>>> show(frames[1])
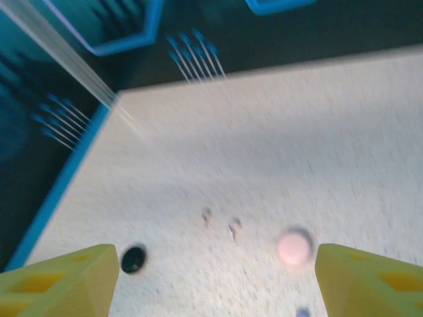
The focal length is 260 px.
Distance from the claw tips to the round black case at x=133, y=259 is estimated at 0.42 m.
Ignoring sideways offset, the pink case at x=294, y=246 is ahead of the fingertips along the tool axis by 0.21 m.
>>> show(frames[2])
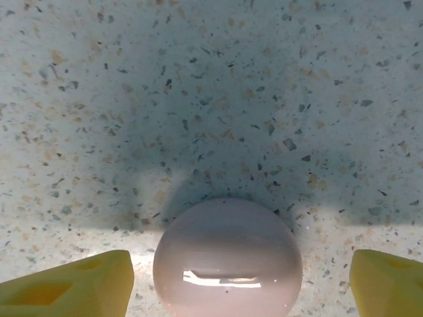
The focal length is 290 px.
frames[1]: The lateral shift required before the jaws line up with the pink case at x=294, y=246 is 0.11 m right.
